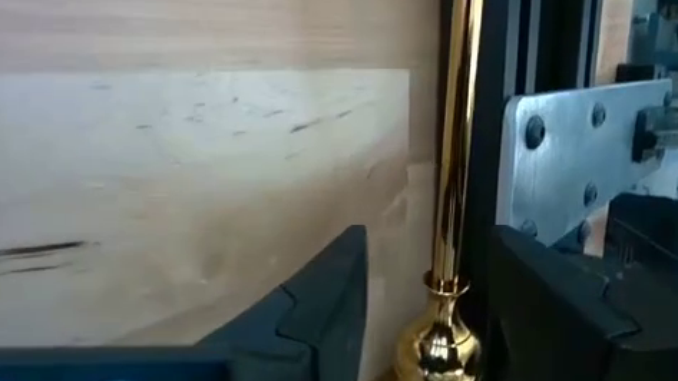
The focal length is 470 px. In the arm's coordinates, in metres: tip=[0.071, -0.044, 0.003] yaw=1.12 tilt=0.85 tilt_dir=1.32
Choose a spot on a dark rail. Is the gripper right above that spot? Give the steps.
Dark rail: at (526, 32)
Where the gripper would land: (429, 246)
Offset right in the image ≈ 0.041 m
Offset up in the image ≈ 0.052 m
Image right, in the arm's axes = (cos(yaw), sin(yaw)) = (cos(1.12), sin(1.12)) = (0.436, 0.900)
Image up, in the arm's axes = (-sin(yaw), cos(yaw)) = (-0.900, 0.436)
Move = offset right × image right + offset up × image up = 0.041 × (0.436, 0.900) + 0.052 × (-0.900, 0.436) = (-0.029, 0.060) m
New position = tip + move = (0.071, -0.044) + (-0.029, 0.060) = (0.042, 0.016) m
Distance to move = √((-0.029)² + 0.060²) = 0.067 m
Lined up (within 0.02 m)? 0.067 ≥ 0.02, so no
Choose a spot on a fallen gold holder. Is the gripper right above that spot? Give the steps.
Fallen gold holder: at (456, 131)
Where the gripper would land: (429, 246)
Offset right in the image ≈ 0.009 m
Offset up in the image ≈ 0.028 m
Image right, in the arm's axes = (cos(yaw), sin(yaw)) = (cos(1.12), sin(1.12)) = (0.436, 0.900)
Image up, in the arm's axes = (-sin(yaw), cos(yaw)) = (-0.900, 0.436)
Move = offset right × image right + offset up × image up = 0.009 × (0.436, 0.900) + 0.028 × (-0.900, 0.436) = (-0.021, 0.020) m
New position = tip + move = (0.071, -0.044) + (-0.021, 0.020) = (0.050, -0.024) m
Distance to move = √((-0.021)² + 0.020²) = 0.029 m
Lined up (within 0.02 m)? 0.029 ≥ 0.02, so no
